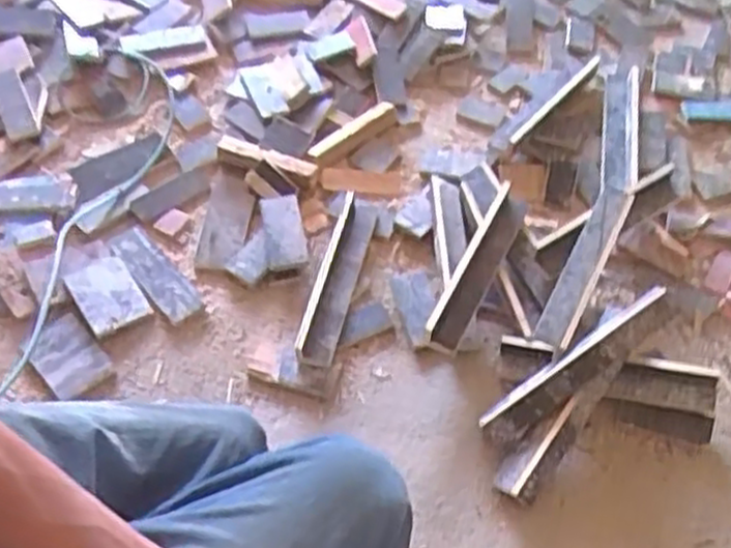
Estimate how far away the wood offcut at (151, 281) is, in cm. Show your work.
Opposite edges: (123, 232), (189, 318)
Actual size ≈ 21.6 cm
Apparent size = √((189 − 123)² + (318 − 232)²) = 108 px
Focal length ≈ 830 px
Distance from the camera = focal length × actual size ÷ apparent size = 830 × 21.6 ÷ 108 = 166.0 cm
